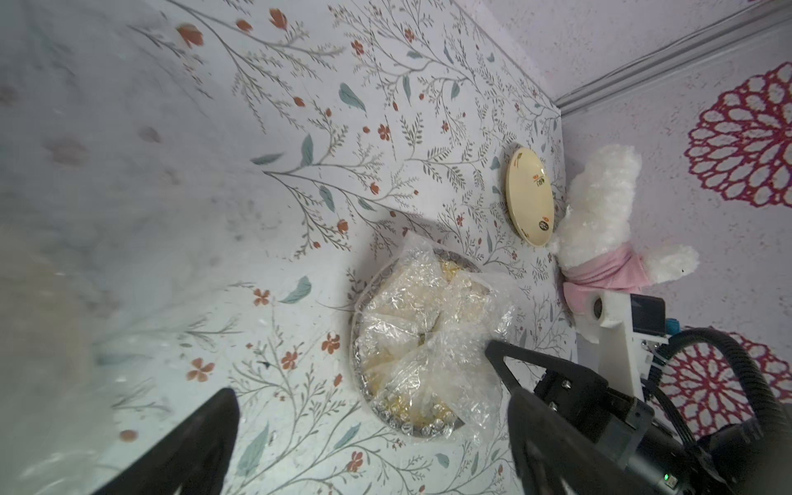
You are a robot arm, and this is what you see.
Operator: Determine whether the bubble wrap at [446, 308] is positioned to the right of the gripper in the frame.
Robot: Yes.
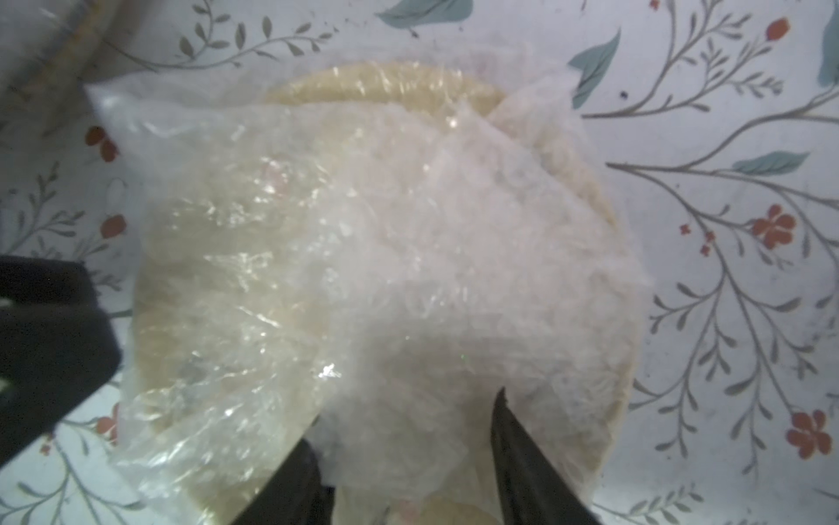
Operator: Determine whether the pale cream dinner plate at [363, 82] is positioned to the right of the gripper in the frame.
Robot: No.
